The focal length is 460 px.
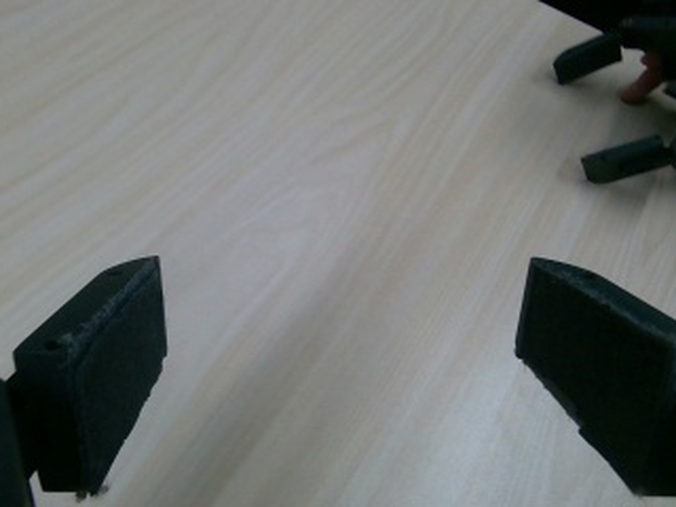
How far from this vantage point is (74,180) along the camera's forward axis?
23.5 cm

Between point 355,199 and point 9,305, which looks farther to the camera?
point 355,199

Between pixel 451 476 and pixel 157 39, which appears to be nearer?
pixel 451 476

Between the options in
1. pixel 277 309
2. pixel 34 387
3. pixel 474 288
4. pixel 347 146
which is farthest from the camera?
pixel 347 146

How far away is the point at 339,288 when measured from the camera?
23.4 cm

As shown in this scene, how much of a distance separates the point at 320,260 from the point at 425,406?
0.285ft

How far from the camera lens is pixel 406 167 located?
28.4 cm

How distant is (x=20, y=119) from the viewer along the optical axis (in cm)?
24.8

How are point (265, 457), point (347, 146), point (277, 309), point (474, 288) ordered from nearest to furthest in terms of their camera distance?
point (265, 457), point (277, 309), point (474, 288), point (347, 146)

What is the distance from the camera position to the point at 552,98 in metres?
0.344

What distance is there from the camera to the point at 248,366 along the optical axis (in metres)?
0.206

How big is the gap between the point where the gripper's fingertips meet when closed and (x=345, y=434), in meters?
0.112

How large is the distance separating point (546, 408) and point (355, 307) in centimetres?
10.1

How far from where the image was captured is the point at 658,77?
0.328m

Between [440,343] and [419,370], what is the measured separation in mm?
19

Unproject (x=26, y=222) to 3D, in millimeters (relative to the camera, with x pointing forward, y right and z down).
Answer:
(218, -157, -15)

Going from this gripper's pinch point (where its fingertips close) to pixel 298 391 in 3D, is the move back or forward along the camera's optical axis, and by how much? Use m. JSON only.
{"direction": "forward", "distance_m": 0.092}

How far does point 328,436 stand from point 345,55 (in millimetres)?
254

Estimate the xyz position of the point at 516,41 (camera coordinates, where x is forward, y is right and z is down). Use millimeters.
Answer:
(373, 140, -168)

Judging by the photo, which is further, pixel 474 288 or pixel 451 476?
pixel 474 288

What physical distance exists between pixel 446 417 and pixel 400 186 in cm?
13.1

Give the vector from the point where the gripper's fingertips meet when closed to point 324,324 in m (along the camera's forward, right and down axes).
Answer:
(0.110, -0.008, 0.027)

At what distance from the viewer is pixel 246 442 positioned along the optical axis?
191 mm

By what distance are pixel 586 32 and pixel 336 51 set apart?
21.7 centimetres

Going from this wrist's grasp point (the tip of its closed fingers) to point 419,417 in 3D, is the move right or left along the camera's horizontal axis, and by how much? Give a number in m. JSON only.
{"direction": "right", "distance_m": 0.036}

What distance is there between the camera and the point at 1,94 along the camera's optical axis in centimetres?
25.5

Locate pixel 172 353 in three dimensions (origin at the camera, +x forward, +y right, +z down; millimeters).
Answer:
(202, -75, 45)
